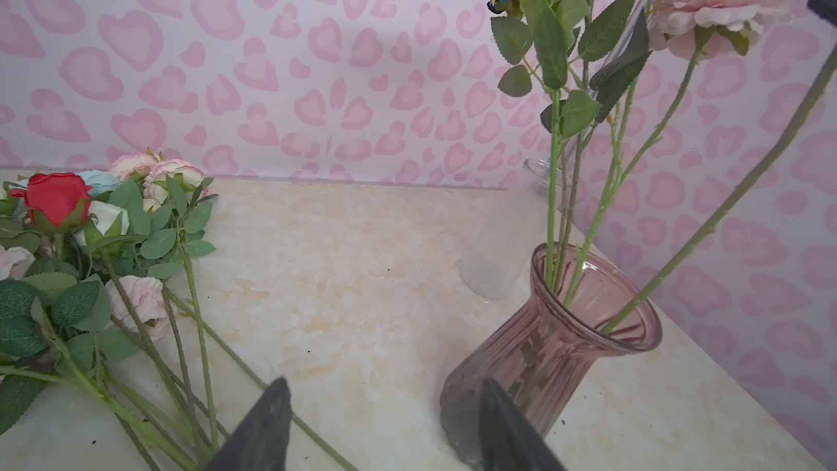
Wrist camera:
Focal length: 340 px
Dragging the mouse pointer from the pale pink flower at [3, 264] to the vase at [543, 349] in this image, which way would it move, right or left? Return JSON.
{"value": "right"}

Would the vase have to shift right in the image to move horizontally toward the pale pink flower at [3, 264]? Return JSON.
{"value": "no"}

